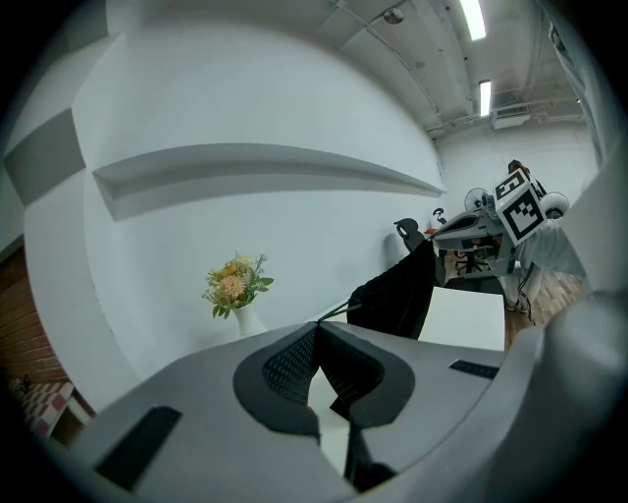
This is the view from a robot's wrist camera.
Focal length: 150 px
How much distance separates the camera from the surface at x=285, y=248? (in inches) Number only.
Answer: 27.7
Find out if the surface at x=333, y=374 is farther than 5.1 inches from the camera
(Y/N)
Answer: N.
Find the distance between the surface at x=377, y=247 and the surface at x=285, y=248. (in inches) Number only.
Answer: 31.1
